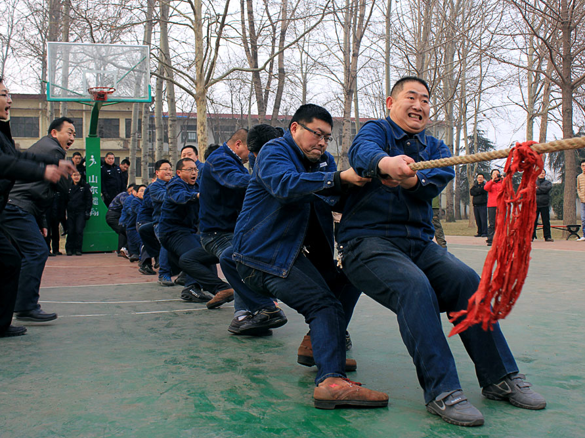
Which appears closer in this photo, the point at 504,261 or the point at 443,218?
the point at 504,261

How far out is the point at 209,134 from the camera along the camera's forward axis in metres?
55.3

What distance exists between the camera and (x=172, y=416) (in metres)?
2.82

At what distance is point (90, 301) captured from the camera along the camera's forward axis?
6.50 meters

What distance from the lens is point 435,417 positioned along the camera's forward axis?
2798 millimetres

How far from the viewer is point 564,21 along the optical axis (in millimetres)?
15952

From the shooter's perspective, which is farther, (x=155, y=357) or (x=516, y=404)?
(x=155, y=357)

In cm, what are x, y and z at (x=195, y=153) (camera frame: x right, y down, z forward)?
(-135, -92, 822)

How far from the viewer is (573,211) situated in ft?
61.1

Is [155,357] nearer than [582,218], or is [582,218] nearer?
[155,357]

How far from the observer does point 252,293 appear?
4.66 m

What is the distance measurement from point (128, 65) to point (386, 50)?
11.9 metres

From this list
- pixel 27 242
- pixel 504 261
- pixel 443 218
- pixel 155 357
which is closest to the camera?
pixel 504 261

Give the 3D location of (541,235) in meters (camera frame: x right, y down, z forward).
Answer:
(7.65, 0.49, 18.13)

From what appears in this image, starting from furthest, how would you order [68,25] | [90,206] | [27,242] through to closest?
[68,25]
[90,206]
[27,242]

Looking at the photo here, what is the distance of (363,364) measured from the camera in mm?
3767

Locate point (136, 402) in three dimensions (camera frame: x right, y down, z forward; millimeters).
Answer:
(-798, 944, 3018)

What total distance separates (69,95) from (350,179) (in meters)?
12.9

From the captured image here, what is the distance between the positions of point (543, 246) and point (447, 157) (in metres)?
11.1

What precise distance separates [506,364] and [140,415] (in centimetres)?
185

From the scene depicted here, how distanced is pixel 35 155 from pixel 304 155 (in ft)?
6.85

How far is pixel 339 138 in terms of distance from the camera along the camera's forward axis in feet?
183

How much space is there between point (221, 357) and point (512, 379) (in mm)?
1860
